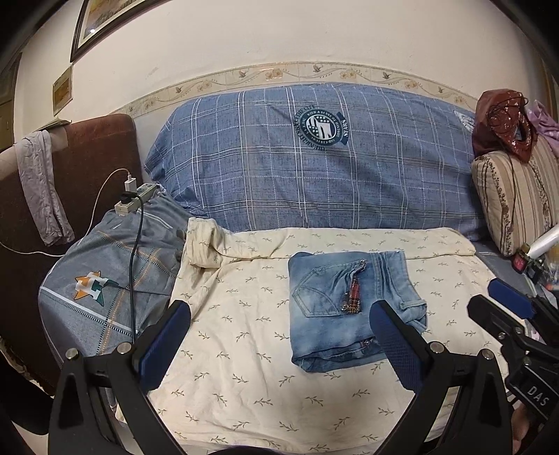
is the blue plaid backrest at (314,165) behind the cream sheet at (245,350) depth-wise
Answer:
Yep.
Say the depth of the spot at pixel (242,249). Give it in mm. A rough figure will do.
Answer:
Roughly 537 millimetres.
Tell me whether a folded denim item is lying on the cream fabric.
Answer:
Yes, it is.
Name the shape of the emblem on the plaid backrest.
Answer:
Round
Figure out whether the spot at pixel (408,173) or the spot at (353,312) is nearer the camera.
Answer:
The spot at (353,312).
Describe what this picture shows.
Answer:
A folded piece of blue denim lies on a cream patterned sheet in front of a blue plaid backrest, with dark gripper parts with blue sections in the foreground.
